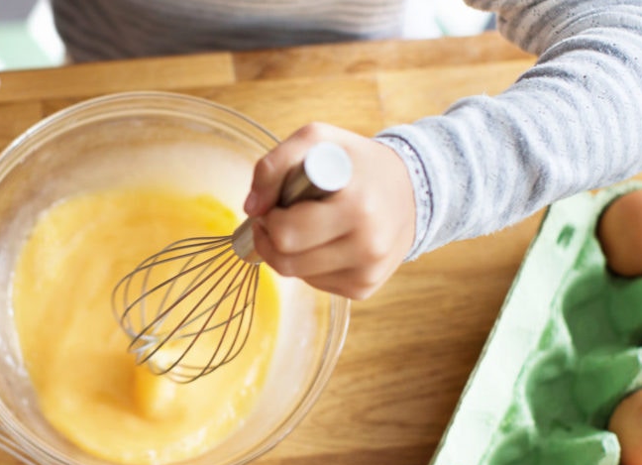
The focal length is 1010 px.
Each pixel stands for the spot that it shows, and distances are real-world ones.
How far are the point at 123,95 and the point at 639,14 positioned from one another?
35cm

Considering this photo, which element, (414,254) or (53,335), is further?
(53,335)

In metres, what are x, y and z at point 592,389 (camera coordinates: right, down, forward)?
(0.19, 0.11, 0.72)

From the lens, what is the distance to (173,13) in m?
0.89

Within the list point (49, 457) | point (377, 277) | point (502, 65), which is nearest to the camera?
point (377, 277)

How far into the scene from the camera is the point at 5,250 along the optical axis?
724 mm

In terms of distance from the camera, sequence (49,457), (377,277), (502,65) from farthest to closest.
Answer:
(502,65) > (49,457) > (377,277)

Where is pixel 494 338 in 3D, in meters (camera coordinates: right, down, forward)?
(0.12, 0.07, 0.70)

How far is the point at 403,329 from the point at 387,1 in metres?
0.31

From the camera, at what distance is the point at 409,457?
720 mm

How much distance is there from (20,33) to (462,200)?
1.03 m

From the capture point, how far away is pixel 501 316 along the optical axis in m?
0.71

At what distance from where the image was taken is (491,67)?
0.78 metres

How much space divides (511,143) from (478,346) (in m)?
0.21

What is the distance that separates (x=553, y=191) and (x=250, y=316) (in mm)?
228

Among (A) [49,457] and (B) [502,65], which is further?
(B) [502,65]

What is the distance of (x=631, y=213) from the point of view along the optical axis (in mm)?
721

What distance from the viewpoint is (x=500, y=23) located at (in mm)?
705

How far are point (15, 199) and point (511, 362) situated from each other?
367 millimetres

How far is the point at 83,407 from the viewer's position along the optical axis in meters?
0.69

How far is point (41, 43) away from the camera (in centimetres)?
143

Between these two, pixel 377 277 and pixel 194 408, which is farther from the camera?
pixel 194 408

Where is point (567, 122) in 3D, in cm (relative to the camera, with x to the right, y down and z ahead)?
(15, -7, 60)
